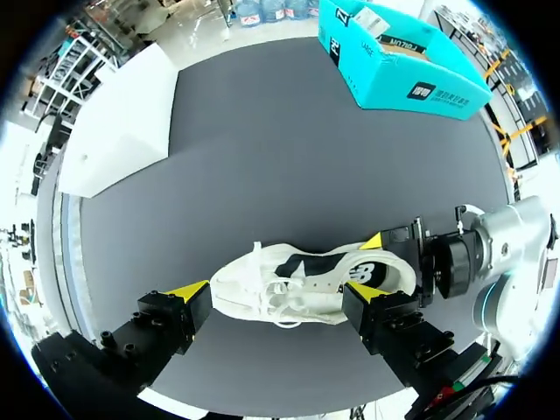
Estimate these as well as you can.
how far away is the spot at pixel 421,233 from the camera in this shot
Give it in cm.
Estimated at 19.8 centimetres.
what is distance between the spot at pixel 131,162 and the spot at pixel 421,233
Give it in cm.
Best guess: 52.9 centimetres.
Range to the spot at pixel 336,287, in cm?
It's 17.9 centimetres away.
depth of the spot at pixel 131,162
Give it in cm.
It's about 28.6 centimetres away.
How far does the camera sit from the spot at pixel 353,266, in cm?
Close to 19.5 centimetres.
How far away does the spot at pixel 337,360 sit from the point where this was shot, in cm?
Depth: 26.1 centimetres.
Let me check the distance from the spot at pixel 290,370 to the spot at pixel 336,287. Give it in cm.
Roughly 24.8 centimetres.
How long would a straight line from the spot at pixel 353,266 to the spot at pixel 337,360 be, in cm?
It's about 23.4 centimetres.
